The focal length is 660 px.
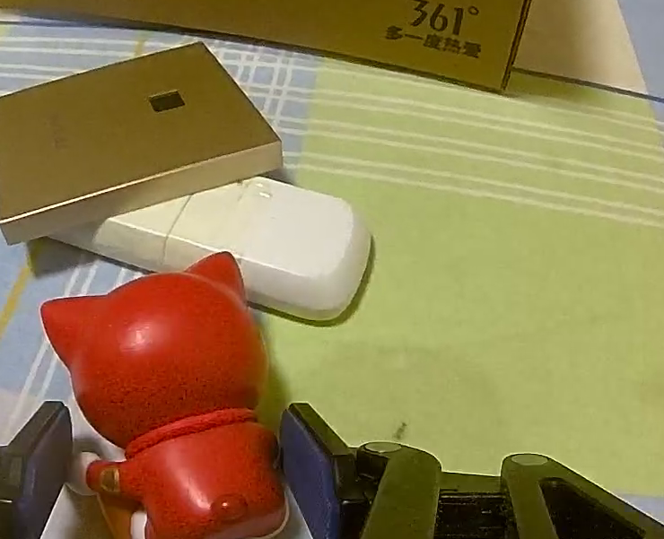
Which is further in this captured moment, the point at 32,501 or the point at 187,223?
the point at 187,223

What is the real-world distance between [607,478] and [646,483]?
0.013m

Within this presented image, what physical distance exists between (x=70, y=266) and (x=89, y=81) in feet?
0.252

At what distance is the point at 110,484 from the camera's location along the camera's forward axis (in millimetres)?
123

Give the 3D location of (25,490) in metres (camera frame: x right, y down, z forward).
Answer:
(-0.044, 0.034, 0.089)

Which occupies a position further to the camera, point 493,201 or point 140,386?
point 493,201

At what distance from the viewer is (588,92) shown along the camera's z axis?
0.265 metres

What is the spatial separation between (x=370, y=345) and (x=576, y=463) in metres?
0.068

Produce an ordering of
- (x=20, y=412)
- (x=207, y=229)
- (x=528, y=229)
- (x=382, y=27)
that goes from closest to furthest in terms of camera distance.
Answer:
(x=20, y=412) < (x=207, y=229) < (x=528, y=229) < (x=382, y=27)

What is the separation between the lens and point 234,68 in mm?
257

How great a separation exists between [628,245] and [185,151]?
0.501 ft

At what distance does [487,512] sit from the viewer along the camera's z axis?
0.092 m

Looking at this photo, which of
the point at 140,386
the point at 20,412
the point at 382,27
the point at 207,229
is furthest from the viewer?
the point at 382,27

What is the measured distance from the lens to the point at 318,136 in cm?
23.7

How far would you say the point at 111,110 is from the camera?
0.215 m

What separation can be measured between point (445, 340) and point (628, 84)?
163mm

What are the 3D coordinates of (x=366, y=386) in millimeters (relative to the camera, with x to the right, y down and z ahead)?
(10, 32, 182)

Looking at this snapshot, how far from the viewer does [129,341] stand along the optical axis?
121 mm

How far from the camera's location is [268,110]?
0.244 m

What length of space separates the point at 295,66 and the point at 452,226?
0.095m

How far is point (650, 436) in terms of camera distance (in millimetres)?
178

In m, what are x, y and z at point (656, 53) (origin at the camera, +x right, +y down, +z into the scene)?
(0.163, -0.101, 0.289)

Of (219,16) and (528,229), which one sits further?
(219,16)
